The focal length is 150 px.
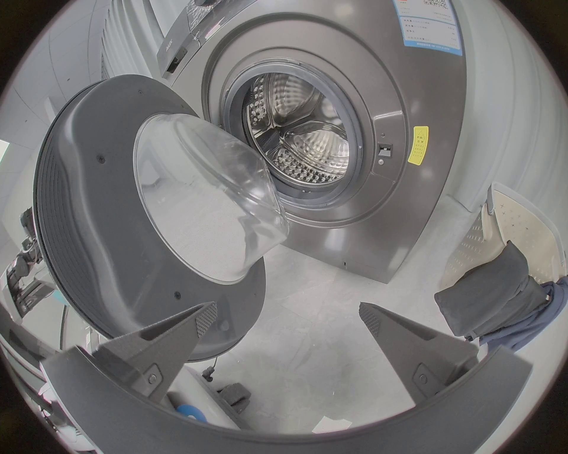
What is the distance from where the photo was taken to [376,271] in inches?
16.09

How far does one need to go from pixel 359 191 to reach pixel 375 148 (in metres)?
0.081

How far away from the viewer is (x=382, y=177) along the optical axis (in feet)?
0.685

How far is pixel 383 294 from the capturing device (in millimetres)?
447

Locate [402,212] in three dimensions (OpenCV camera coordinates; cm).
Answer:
(20.4, -2.5, 22.7)

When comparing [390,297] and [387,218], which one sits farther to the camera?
[390,297]

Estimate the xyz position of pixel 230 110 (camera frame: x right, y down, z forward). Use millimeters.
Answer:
(-112, -243, 265)

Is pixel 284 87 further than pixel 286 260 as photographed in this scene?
No

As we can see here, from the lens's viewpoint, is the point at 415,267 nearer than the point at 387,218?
No

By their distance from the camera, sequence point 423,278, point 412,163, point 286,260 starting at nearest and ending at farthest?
point 412,163, point 423,278, point 286,260

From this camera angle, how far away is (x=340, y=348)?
38.5 centimetres

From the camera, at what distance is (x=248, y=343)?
0.471m

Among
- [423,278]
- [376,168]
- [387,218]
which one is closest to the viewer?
[376,168]

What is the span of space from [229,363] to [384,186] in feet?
2.318

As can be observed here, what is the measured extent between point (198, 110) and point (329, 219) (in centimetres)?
42.5

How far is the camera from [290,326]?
1.570 feet

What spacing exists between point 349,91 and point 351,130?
2.11 inches

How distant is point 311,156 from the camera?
1.726ft

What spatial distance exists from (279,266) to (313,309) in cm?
23.3

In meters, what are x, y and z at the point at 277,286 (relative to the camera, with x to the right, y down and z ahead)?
(-0.030, 0.241, 0.595)

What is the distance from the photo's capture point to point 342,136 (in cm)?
45.1

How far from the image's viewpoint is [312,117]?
460 mm

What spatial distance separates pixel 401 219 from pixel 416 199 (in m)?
0.052
